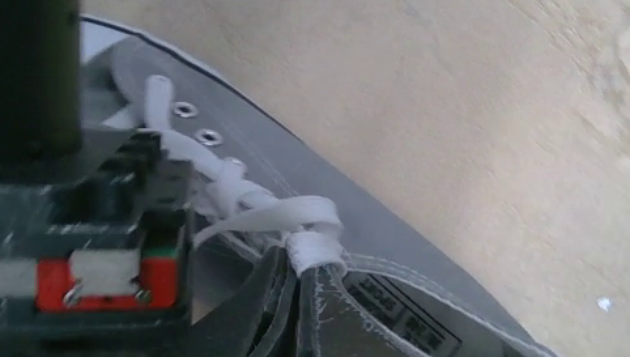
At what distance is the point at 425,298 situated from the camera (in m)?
0.18

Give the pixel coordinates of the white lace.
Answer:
[290,216]

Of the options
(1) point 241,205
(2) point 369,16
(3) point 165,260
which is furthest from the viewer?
(2) point 369,16

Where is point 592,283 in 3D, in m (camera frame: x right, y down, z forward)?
(0.123, 0.046, 0.245)

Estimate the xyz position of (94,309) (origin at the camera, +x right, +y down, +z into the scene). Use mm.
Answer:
(-33, 19, 84)

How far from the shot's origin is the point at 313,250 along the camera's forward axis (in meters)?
0.14

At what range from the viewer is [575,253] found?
0.817ft

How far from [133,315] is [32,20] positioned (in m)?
0.05

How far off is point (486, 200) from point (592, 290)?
0.196 ft

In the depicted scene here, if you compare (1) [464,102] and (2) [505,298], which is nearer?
(2) [505,298]

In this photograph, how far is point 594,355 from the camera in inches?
9.23

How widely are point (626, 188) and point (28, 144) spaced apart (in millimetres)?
258

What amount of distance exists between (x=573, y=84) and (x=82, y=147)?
24.6cm

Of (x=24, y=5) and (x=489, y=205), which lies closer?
(x=24, y=5)

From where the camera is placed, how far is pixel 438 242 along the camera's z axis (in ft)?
0.81

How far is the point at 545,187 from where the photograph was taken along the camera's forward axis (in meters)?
0.26

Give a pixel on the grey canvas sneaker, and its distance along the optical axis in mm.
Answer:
[382,245], 196 mm

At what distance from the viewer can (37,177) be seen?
8.3 cm

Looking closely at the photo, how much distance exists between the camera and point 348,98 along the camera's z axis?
26.6cm
